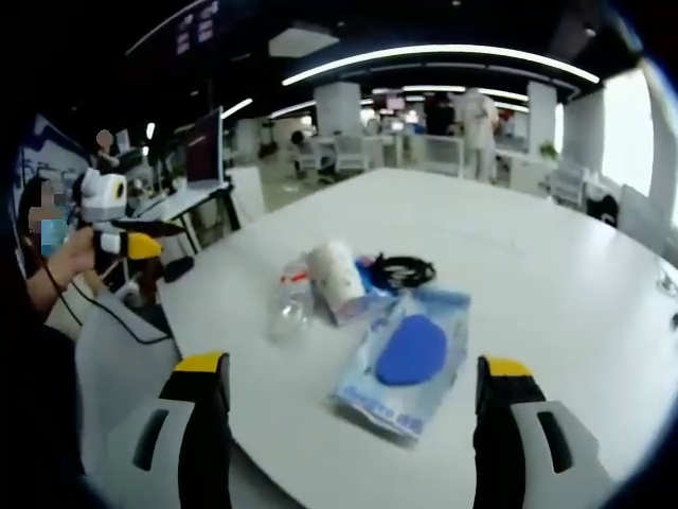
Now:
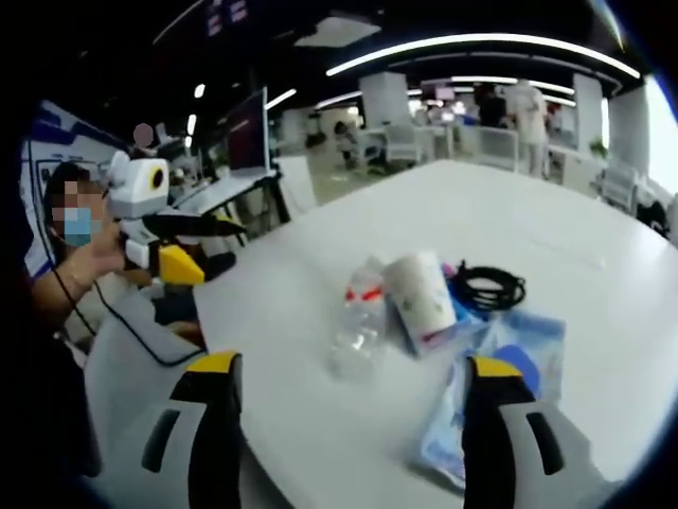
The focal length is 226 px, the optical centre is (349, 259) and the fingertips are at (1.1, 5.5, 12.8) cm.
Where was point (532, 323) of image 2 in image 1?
[438, 297]
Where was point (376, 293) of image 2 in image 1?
[302, 277]
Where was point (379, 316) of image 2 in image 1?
[305, 294]
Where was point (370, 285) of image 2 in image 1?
[298, 271]
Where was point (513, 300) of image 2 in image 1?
[422, 279]
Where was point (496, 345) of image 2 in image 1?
[405, 314]
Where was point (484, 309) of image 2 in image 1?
[396, 287]
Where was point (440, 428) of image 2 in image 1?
[355, 377]
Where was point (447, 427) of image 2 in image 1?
[361, 376]
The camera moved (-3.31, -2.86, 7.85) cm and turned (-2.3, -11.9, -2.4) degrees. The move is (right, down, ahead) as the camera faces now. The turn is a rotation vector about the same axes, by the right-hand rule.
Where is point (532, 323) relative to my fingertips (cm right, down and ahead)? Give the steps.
In image 1: (438, 297)
Lens distortion: too large to triangulate
Depth by eye: about 19.6 cm
Right of the camera: about 21.9 cm
Down from the camera: about 7.8 cm
From the fingertips = (right, down, depth) - fingertips = (21.9, 7.8, 19.6) - (1.1, 5.5, 12.8) = (20.8, 2.3, 6.8) cm
Between the fingers? no
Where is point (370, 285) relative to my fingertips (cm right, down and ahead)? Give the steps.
In image 1: (298, 271)
Lens distortion: too large to triangulate
Depth by eye: about 26.3 cm
Right of the camera = (x - centre x) * depth / focal length = (370 - 349) * 26.3 / 226 = 2.4 cm
Down from the camera = (y - centre y) * depth / focal length = (285 - 259) * 26.3 / 226 = 3.0 cm
From the fingertips = (right, down, depth) - fingertips = (2.4, 3.0, 26.3) - (1.1, 5.5, 12.8) = (1.3, -2.5, 13.5) cm
Between the fingers? no
